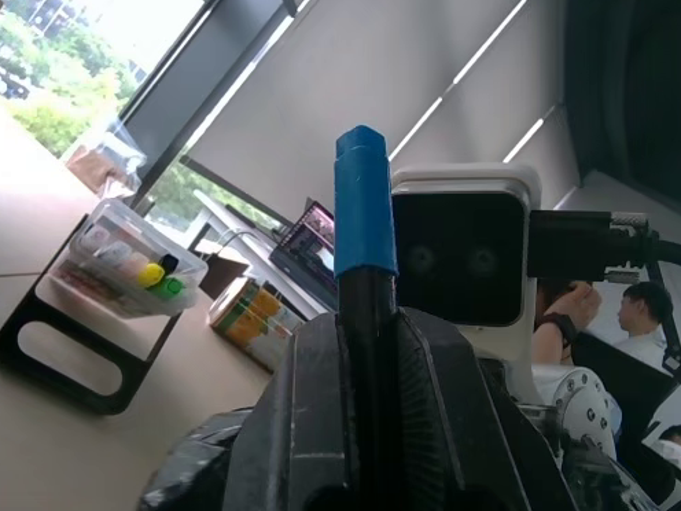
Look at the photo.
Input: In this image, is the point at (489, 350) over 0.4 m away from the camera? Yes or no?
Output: No
